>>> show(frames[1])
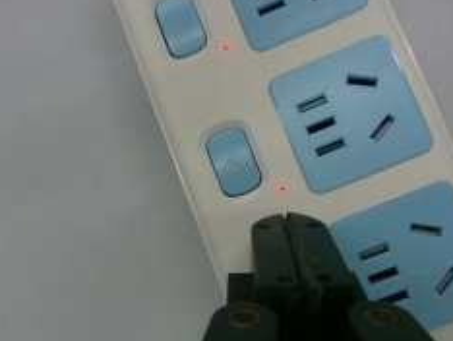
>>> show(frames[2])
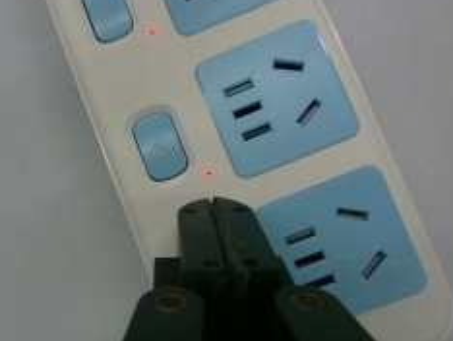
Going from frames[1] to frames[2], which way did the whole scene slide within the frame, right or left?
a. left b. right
a

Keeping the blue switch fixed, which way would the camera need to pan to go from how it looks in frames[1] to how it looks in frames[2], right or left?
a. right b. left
a

